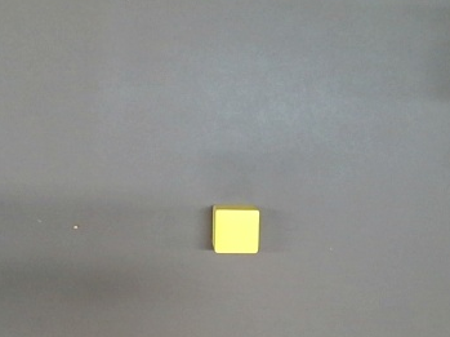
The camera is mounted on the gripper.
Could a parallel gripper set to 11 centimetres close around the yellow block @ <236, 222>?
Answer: yes
